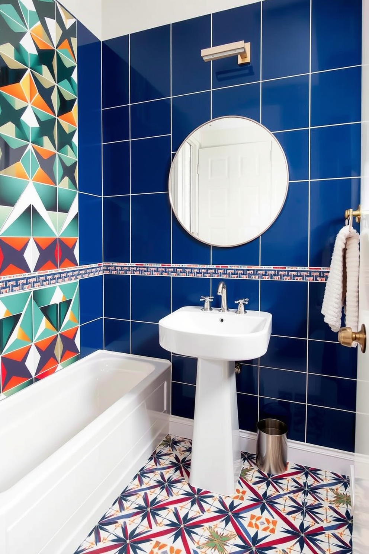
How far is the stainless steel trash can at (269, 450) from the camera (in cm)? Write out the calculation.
Endpoints: (272, 418), (271, 474)
True size: about 30.5 cm
Size in the image = sqrt((272 - 271)^2 + (474 - 418)^2) = 56 px
Focal length: about 370 px
Distance = focal length * true size / size in the image = 370 * 30.5 / 56 = 201.5 cm
